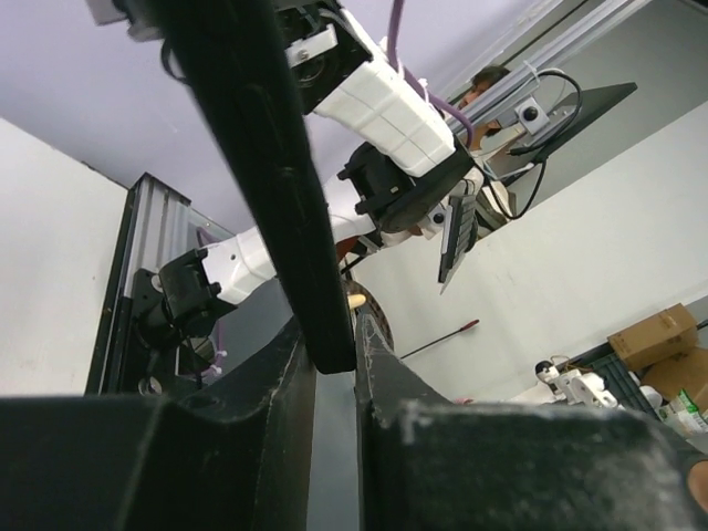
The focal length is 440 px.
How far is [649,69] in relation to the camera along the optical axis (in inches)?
101.95

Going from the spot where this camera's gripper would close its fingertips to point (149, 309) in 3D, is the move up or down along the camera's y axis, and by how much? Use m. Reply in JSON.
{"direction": "down", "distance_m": 0.032}

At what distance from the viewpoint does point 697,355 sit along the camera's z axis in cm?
179.7

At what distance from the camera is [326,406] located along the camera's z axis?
2.638 ft

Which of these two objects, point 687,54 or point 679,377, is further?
point 687,54

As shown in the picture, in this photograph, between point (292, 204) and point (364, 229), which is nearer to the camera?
point (292, 204)

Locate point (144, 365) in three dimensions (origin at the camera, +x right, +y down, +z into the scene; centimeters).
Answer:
(-25.3, 11.6, 52.8)

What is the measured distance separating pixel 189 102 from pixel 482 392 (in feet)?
6.826

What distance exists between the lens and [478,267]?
8.547 feet

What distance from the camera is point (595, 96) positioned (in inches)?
25.13

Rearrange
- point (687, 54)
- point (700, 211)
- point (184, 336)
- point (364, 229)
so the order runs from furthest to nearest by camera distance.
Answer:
point (687, 54)
point (700, 211)
point (184, 336)
point (364, 229)

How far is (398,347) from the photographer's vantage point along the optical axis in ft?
8.816

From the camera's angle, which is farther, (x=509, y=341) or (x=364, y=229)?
(x=509, y=341)

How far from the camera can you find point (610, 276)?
2148 mm

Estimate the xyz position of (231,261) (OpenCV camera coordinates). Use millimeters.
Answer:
(-134, -10, 487)

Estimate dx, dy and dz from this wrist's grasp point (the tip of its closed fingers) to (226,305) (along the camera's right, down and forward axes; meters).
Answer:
(-0.140, 0.024, 0.355)

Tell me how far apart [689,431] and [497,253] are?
4.181ft

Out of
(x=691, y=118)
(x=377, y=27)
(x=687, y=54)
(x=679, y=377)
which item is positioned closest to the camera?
(x=377, y=27)

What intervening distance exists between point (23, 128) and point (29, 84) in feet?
0.223

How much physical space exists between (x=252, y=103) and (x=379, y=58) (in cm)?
26.9

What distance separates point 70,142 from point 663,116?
2.861 metres

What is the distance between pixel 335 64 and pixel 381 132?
0.095 meters

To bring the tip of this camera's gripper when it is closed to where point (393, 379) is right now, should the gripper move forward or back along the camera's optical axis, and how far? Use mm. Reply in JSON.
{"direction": "back", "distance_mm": 63}

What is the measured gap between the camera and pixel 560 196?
97.96 inches

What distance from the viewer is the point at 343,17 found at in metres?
0.262

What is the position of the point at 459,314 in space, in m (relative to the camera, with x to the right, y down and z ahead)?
(0.632, 0.259, 2.548)

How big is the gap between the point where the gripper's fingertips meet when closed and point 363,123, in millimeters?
221
